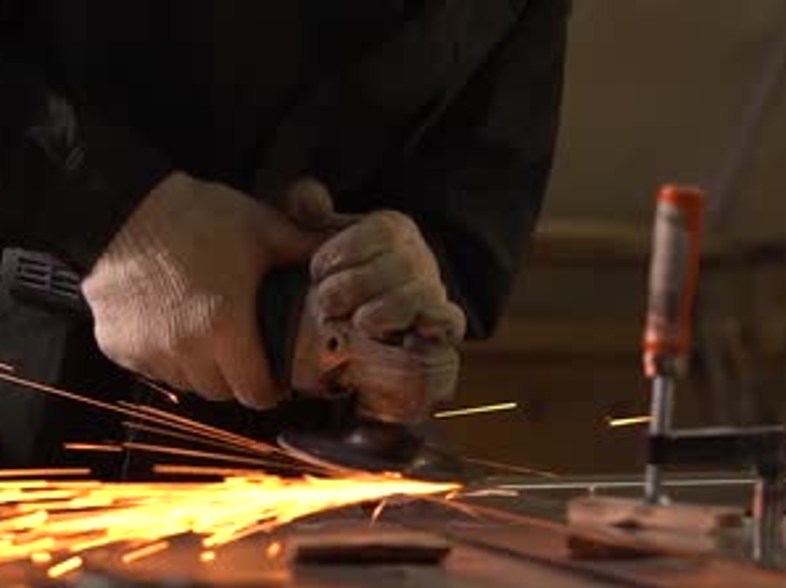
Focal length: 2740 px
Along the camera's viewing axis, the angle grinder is 1.5 m out.
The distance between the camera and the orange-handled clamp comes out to 1.3 m.
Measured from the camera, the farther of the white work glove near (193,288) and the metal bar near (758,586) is the white work glove.
